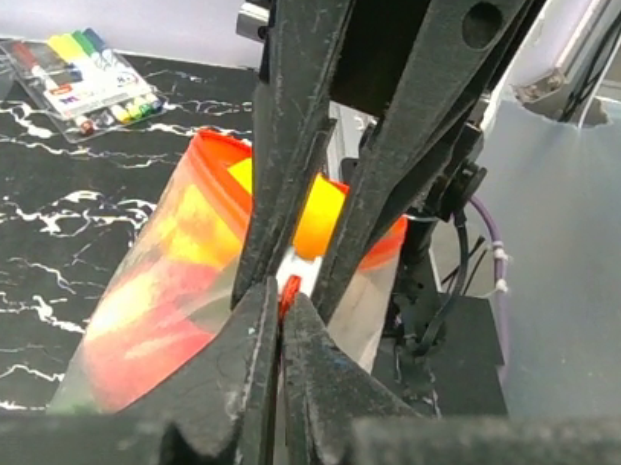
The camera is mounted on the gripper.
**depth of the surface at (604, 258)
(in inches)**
24.6

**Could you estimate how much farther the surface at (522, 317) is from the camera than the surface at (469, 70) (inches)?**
16.2

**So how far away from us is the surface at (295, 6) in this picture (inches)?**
5.5

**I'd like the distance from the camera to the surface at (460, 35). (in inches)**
5.4

